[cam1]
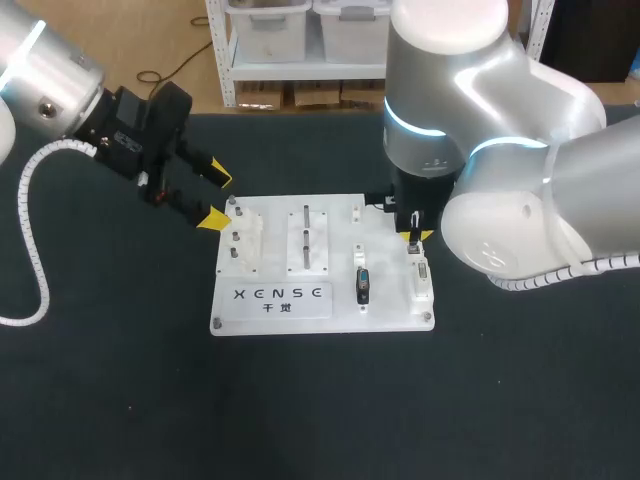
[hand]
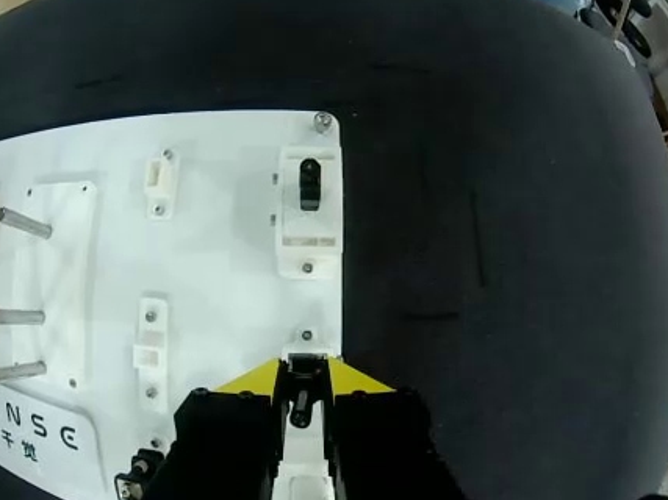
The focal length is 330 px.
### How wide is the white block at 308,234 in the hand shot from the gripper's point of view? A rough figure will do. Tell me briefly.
Roughly 27 mm.

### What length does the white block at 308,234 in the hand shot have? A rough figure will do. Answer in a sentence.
I'd put the white block at 308,234 in the hand shot at 63 mm.

